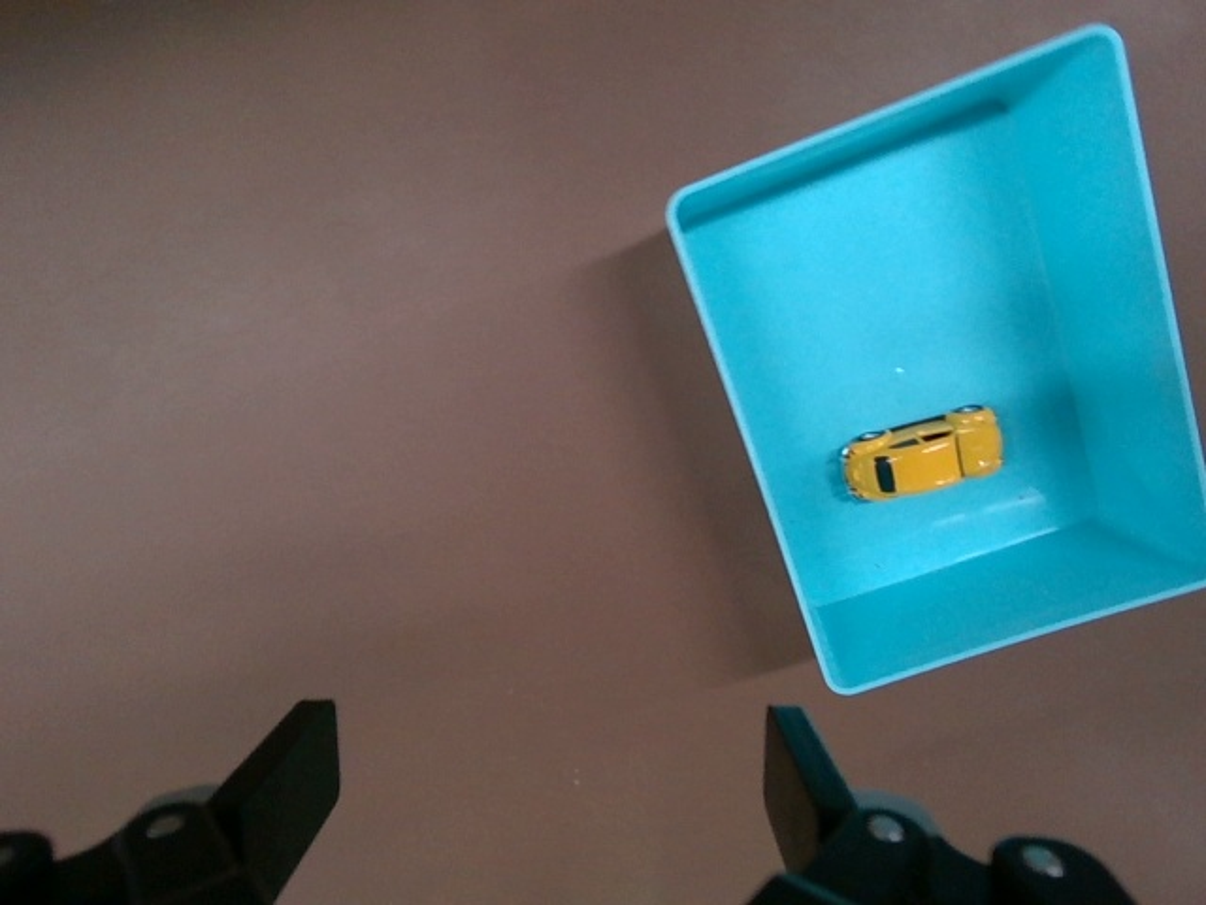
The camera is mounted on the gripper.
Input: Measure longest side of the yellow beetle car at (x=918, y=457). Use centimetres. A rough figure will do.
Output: 10 cm.
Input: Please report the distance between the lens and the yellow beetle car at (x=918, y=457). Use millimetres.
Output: 478 mm.
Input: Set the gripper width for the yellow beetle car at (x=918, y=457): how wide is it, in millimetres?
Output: 45 mm.
